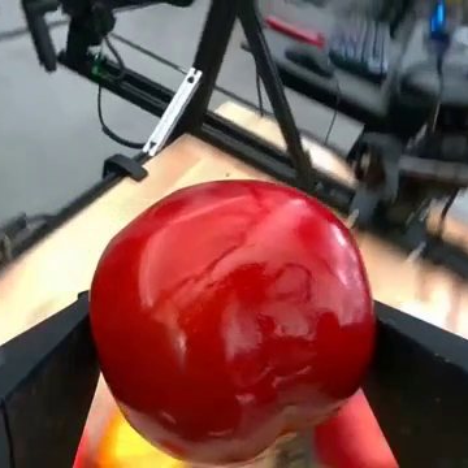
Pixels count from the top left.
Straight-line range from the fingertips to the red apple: 3.7 centimeters.
